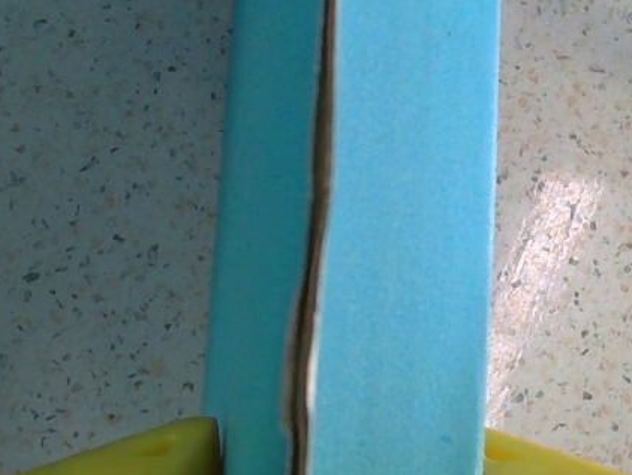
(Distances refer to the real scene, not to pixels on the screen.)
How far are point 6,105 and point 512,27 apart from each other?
0.18 metres

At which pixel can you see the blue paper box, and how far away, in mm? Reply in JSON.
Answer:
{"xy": [366, 212], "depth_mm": 67}

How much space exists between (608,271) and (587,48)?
0.272ft

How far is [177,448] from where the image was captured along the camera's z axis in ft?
0.26

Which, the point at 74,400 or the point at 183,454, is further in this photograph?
the point at 74,400

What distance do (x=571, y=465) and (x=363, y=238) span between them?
4.1 cm

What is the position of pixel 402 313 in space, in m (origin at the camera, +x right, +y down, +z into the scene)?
(0.010, 0.009, 0.067)

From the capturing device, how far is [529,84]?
210 mm

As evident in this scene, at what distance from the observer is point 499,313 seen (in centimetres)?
20.0

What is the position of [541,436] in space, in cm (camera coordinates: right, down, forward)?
(7.7, 6.8, 19.7)

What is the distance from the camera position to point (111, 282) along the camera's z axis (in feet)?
0.62

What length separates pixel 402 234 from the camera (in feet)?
0.22

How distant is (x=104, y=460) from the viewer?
0.245 ft

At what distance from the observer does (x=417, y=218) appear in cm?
6.8

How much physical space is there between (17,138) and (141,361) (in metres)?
0.08

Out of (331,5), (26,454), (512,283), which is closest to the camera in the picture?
(331,5)

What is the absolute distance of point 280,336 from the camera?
6.8 cm

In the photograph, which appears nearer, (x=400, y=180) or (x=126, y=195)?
(x=400, y=180)
